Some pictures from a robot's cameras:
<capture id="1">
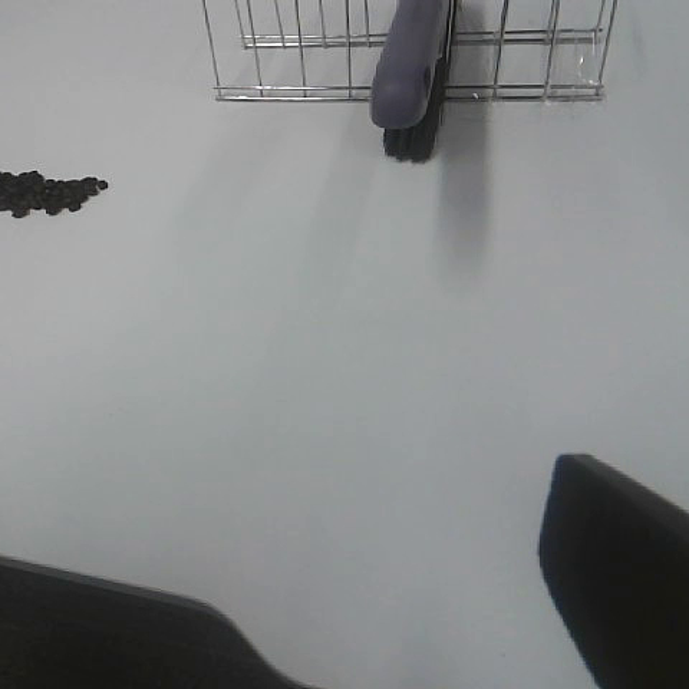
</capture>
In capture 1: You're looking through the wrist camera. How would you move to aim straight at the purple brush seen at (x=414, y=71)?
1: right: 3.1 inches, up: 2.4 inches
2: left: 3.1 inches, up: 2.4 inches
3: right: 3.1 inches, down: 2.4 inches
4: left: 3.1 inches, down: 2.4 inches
1: right: 3.1 inches, up: 2.4 inches
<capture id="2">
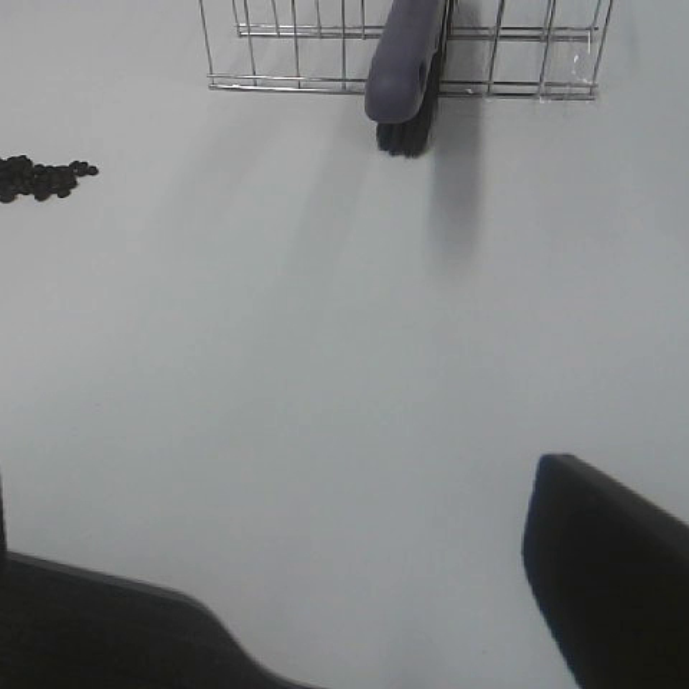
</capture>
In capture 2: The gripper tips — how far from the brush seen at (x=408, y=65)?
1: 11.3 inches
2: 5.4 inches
1: 11.3 inches
